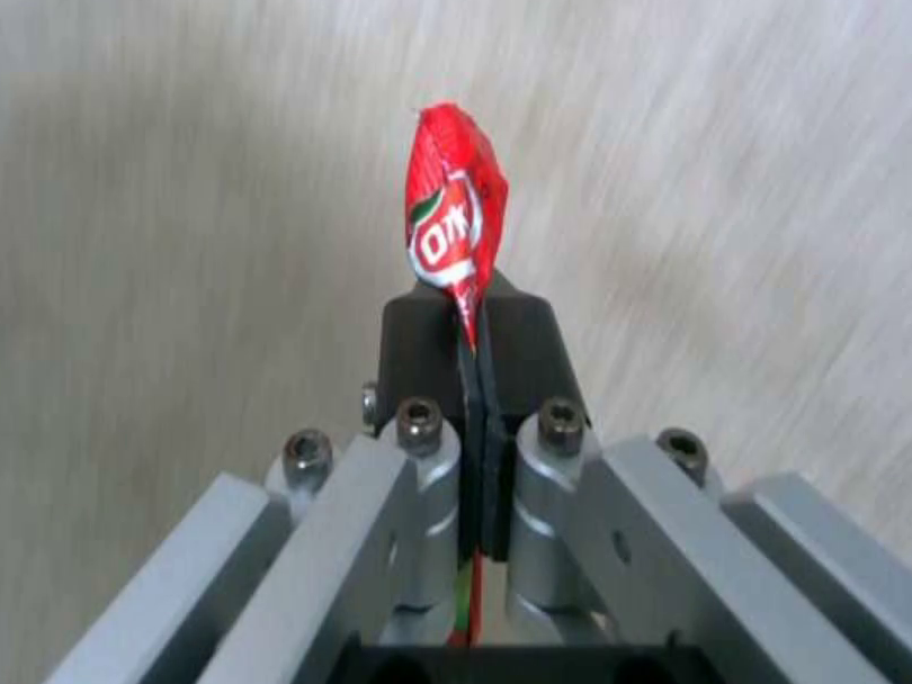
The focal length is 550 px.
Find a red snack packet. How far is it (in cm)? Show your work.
Position in the image: (455, 188)
Endpoints: (405, 217), (501, 232)
Apparent size = √((501 − 405)² + (232 − 217)²) = 97 px
Real size ≈ 2.2 cm
Distance from the camera = focal length × real size ÷ apparent size = 550 × 2.2 ÷ 97 = 12.5 cm
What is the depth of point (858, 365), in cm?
16.0
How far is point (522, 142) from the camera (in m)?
0.192
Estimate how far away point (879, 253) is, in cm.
17.1
